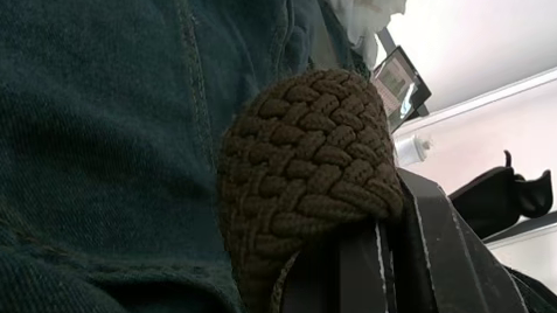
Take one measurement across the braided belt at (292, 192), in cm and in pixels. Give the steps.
Actual size ≈ 4.2 cm
Opposite edges: (231, 256), (380, 101)
Size in pixels = sqrt((380 - 231)^2 + (256 - 101)^2) = 215 px
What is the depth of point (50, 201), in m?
0.114
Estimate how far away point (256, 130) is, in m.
0.081
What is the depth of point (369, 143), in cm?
8.2
